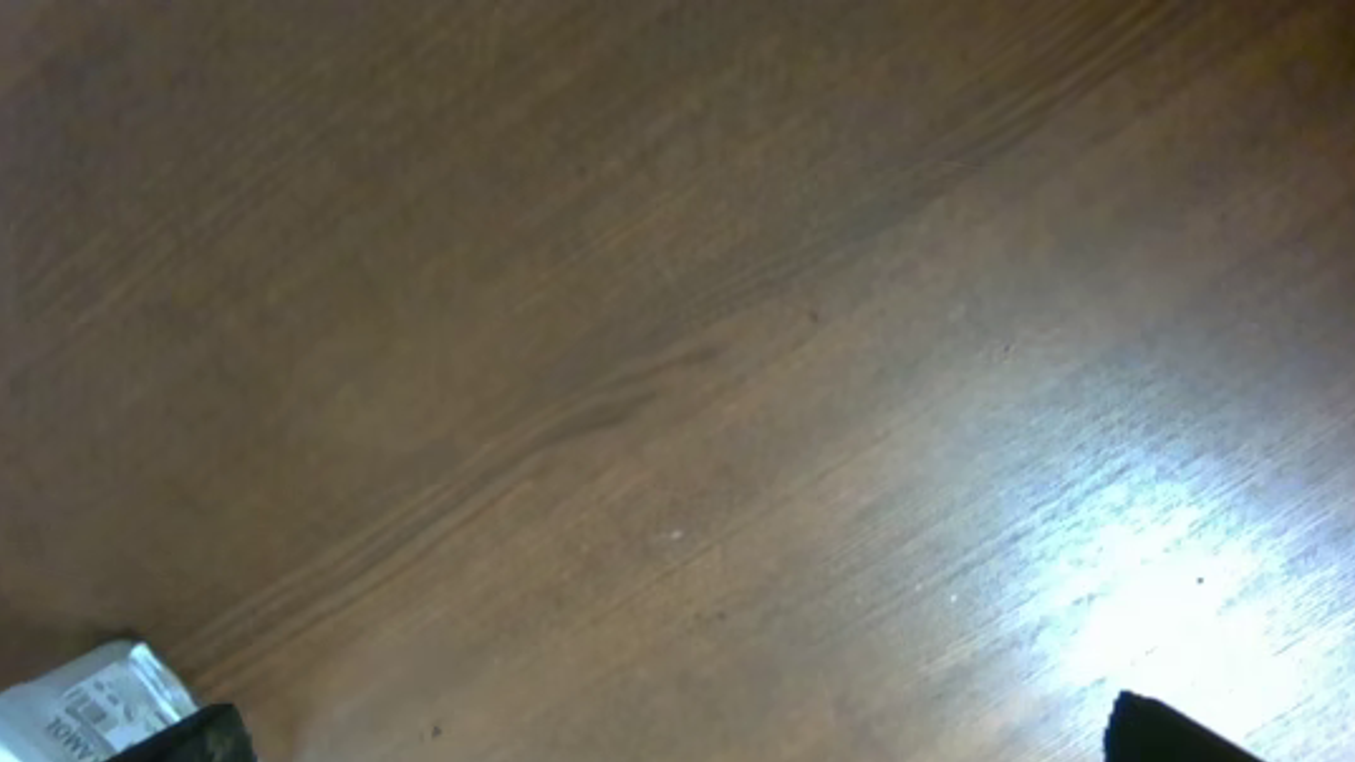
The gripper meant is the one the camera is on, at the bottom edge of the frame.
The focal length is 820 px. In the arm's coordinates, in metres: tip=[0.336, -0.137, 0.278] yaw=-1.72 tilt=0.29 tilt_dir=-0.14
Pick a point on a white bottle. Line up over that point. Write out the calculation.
White bottle: at (3, 745)
Going straight down, the gripper lands at: (654, 438)
Error right in the picture ~ -0.242 m
Error up in the picture ~ -0.104 m
Picture right, in the arm's axes = (cos(yaw), sin(yaw)) = (cos(-1.72), sin(-1.72)) = (-0.149, -0.989)
Picture up, in the arm's axes = (-sin(yaw), cos(yaw)) = (0.989, -0.149)
Move = error right * picture right + error up * picture up = -0.242 * (-0.149, -0.989) + (-0.104) * (0.989, -0.149) = (-0.067, 0.255) m
New position = tip + move = (0.336, -0.137) + (-0.067, 0.255) = (0.269, 0.118) m
Length of the move = sqrt((-0.067)**2 + 0.255**2) = 0.264 m
Lined up already (within 0.02 m)? 0.264 >= 0.02, so no
